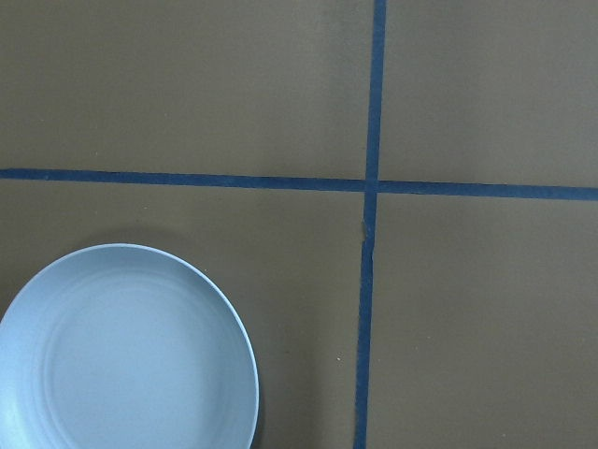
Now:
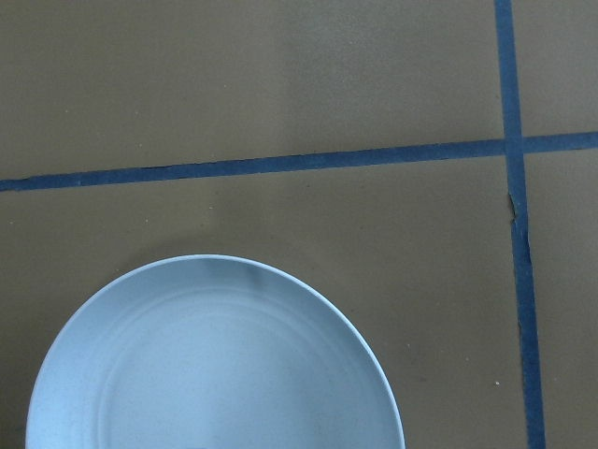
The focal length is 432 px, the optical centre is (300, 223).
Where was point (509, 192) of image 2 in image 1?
[364, 220]
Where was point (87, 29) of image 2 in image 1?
[64, 57]
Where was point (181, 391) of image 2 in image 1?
[109, 344]
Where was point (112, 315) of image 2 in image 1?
[61, 282]
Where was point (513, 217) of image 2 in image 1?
[364, 239]
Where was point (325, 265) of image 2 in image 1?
[226, 260]
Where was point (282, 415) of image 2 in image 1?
[181, 368]
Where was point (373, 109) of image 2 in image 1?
[273, 147]
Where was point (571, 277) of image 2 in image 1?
[399, 287]
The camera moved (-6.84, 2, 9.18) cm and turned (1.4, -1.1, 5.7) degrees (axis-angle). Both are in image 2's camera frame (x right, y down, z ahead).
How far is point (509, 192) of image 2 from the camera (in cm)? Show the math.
Same point in image 1: (364, 220)
Lens distortion: small
Corrected for the turn = (364, 220) rotated by (-1.4, 1.1, -5.7) degrees = (372, 224)
Parallax in x = 372 − 509 = -137 px
Pixels from centre = 372 − 300 = 72 px
Depth = (focal length × move right − pixels from centre × move ahead) / parallax = (432 × (-6.84) − 72 × 9.18) / (-137) = (-2954.88 − 660.96) / (-137) = -3615.84 / (-137) = 26.4 cm
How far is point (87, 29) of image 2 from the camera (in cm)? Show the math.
Same point in image 1: (64, 57)
Lens distortion: small
Corrected for the turn = (64, 57) rotated by (-1.4, 1.1, -5.7) degrees = (62, 94)
Parallax in y = 94 − 29 = 65 px
Pixels from centre = 94 − 223 = -129 px
Depth = (focal length × move down − pixels from centre × move ahead) / parallax = (432 × 2 − (-129) × 9.18) / 65 = (864 − (-1184.22)) / 65 = 2048.22 / 65 = 31.5 cm
